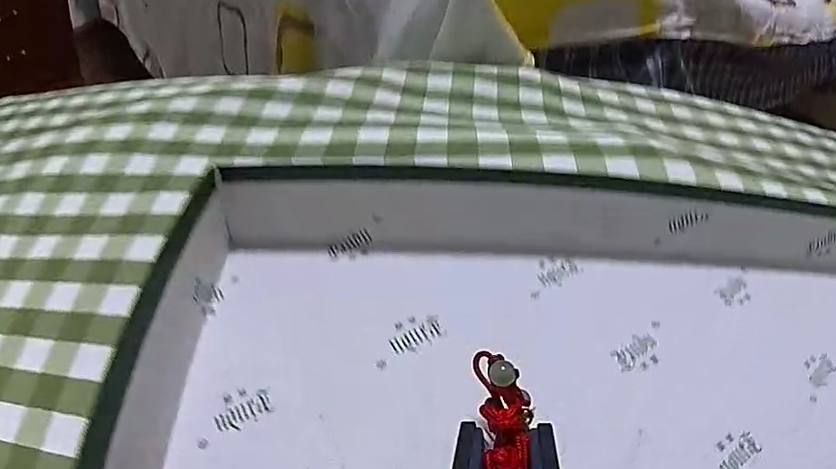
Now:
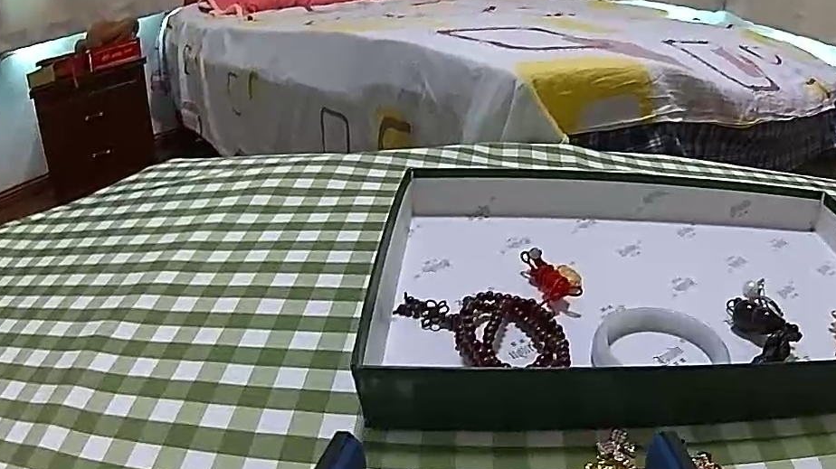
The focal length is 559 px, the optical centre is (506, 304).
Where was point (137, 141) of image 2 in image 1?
[53, 38]
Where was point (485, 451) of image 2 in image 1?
out of view
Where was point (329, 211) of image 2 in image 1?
[111, 231]
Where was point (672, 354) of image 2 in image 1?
out of view
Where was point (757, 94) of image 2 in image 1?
[775, 9]
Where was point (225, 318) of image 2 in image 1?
out of view
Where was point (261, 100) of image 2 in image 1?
out of view
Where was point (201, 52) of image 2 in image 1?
out of view
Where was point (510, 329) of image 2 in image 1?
out of view
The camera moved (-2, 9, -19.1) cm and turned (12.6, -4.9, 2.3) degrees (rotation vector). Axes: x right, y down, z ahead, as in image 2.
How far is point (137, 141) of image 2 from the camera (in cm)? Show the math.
Match in image 1: (53, 38)
Lens distortion: too large to triangulate
Estimated depth ~ 170.0 cm
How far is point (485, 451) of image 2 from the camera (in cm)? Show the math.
Match in image 1: out of view, so can't triangulate
Estimated depth ~ 22.0 cm
